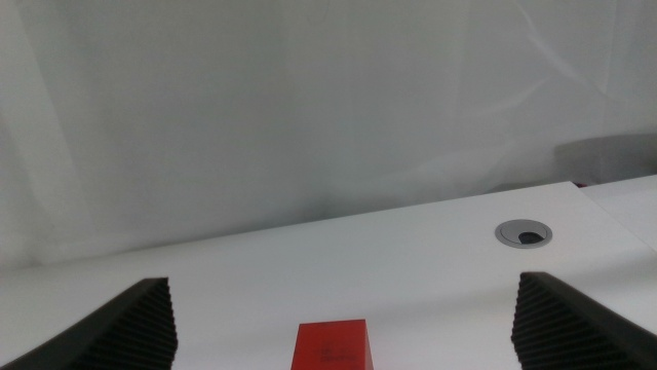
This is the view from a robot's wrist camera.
the round grommet located at (x=523, y=233) left-right relation to gripper:
right
end effector advance needed to reach the round grommet located at (x=523, y=233):
35.8 cm
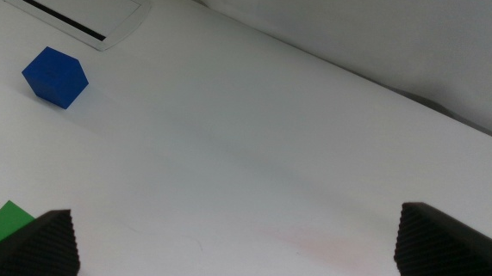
the blue cube left-right relation to gripper:
left
end effector advance needed to reach the blue cube:
37.6 cm
